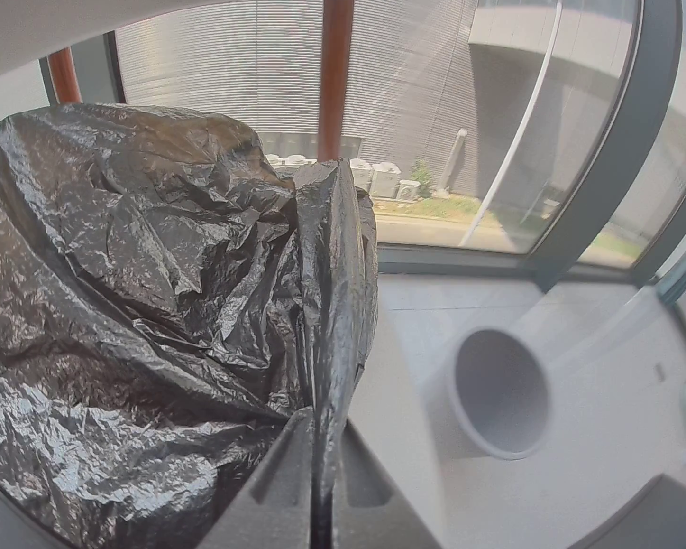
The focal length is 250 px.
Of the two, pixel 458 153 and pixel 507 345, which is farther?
pixel 458 153

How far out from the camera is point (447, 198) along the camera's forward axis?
2.417 feet

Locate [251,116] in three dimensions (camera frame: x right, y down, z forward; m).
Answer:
(-0.200, -0.364, 0.483)

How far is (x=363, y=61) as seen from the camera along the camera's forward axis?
43.5 cm

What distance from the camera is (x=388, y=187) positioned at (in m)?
0.688

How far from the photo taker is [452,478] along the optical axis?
41.6 centimetres

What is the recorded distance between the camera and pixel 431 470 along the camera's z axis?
42.4 cm

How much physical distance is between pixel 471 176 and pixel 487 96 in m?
0.236

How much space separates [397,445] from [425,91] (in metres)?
0.792

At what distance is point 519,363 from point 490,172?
56.3 cm

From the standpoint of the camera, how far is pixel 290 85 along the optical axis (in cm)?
45.0

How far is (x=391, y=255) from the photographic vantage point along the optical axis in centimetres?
80.1

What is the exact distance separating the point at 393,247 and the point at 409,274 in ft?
0.343

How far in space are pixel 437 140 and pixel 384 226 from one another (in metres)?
0.305

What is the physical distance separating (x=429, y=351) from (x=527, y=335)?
0.419m

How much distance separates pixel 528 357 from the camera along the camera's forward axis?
38.6 centimetres

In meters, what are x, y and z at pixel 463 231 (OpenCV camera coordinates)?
(0.435, -0.154, 0.848)

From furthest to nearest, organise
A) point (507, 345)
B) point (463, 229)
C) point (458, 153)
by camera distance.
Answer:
1. point (463, 229)
2. point (458, 153)
3. point (507, 345)

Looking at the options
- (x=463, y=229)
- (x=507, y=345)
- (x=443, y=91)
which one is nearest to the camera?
(x=507, y=345)

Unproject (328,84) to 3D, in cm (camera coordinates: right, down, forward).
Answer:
(-1.0, -18.3, 20.4)

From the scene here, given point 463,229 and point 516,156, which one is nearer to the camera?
point 516,156

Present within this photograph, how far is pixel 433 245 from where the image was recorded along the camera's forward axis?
0.881 metres

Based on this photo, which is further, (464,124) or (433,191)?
(433,191)
